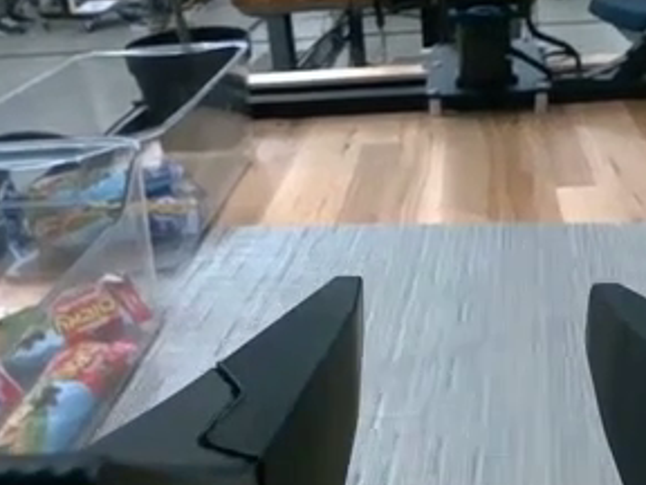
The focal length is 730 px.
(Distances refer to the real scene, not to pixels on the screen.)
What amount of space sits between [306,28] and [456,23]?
1.57 m

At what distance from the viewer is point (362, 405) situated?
36.2cm

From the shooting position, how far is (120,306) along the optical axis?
0.43 metres

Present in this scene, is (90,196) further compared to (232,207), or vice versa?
(232,207)

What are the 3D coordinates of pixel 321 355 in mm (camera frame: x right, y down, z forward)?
(0, 12, 80)

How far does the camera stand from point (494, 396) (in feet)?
1.15

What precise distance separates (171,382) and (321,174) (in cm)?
27.1

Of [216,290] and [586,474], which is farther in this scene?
[216,290]

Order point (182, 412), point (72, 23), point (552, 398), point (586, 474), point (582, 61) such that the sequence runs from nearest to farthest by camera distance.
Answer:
1. point (182, 412)
2. point (586, 474)
3. point (552, 398)
4. point (582, 61)
5. point (72, 23)

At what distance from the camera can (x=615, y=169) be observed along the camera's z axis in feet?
1.82

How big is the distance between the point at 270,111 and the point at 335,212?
0.860ft

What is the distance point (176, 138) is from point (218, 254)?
0.09 metres

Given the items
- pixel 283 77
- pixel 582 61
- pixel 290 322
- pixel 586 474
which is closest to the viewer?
pixel 290 322

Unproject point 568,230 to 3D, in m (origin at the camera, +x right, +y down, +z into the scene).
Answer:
(0.169, -0.008, 0.482)

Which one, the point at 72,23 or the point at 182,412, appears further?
the point at 72,23

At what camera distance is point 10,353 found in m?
0.39

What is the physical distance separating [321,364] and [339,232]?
0.45 metres

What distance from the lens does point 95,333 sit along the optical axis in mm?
415

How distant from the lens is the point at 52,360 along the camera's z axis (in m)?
0.39

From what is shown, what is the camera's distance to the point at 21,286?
0.52 meters

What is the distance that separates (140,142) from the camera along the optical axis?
1.471 feet

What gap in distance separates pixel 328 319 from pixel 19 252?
1.592 feet

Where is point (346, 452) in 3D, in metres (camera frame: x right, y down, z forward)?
(0.003, 0.027, 0.095)
